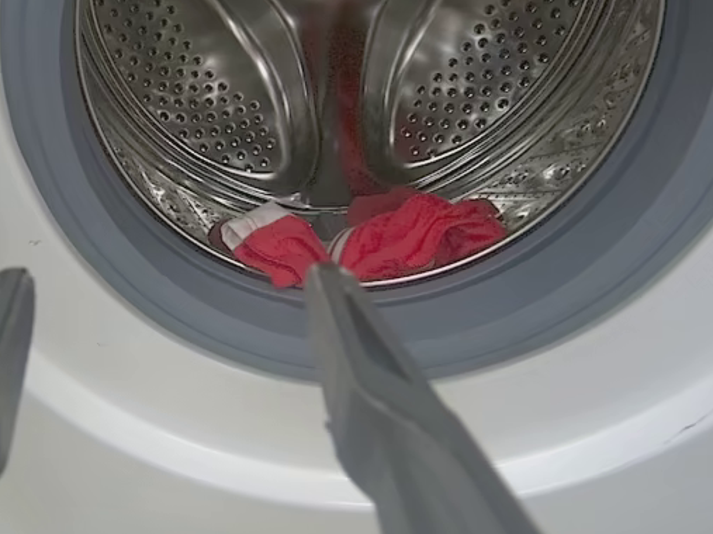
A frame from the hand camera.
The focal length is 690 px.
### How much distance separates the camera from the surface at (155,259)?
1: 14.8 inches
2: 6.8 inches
1

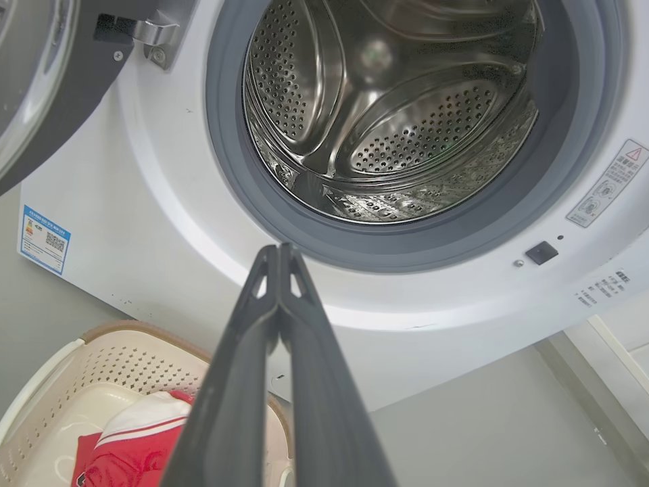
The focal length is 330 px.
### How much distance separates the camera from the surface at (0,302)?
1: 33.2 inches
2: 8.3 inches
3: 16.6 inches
3

